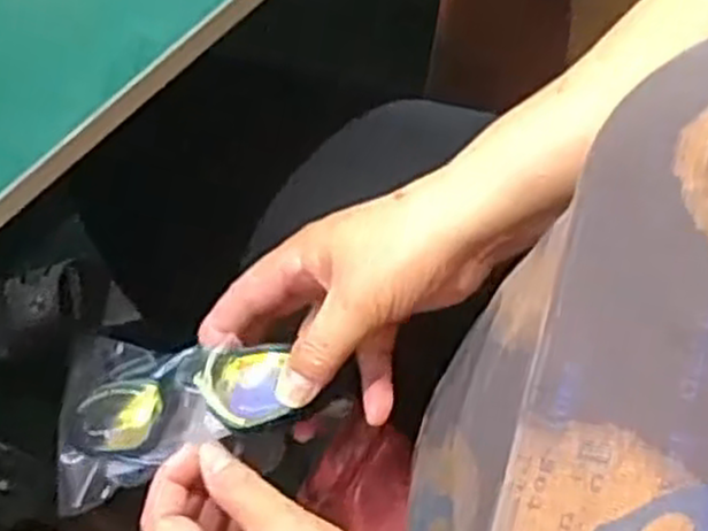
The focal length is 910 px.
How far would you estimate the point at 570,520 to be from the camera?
0.772ft

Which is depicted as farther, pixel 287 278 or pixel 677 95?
pixel 287 278

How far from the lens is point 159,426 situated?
1.505ft

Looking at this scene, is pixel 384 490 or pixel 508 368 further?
pixel 384 490

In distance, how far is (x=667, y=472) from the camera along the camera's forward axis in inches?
8.62

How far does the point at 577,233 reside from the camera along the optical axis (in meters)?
0.27

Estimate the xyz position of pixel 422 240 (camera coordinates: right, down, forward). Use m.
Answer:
(0.031, -0.011, 0.417)

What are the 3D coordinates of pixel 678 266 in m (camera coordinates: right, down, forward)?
(0.083, 0.000, 0.235)

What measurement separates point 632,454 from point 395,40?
1.335 feet

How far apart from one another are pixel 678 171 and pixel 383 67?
36.6 cm

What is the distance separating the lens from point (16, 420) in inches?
44.18

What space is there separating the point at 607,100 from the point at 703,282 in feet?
0.63

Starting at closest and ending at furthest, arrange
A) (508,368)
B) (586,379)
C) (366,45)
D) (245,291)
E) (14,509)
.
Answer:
(586,379), (508,368), (245,291), (366,45), (14,509)

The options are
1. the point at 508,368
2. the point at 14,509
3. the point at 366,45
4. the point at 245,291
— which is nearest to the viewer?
the point at 508,368

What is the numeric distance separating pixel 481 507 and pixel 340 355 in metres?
0.11

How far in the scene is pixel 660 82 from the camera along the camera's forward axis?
277 millimetres

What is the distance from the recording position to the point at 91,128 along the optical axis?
0.38 metres

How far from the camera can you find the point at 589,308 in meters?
0.26

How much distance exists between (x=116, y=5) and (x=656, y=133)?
24.8cm

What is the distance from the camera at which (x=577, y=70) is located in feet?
1.39

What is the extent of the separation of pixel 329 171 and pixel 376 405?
0.460ft

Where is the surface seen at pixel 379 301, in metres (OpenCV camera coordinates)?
(0.012, 0.017, 0.421)

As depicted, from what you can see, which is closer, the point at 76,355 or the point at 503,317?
the point at 503,317
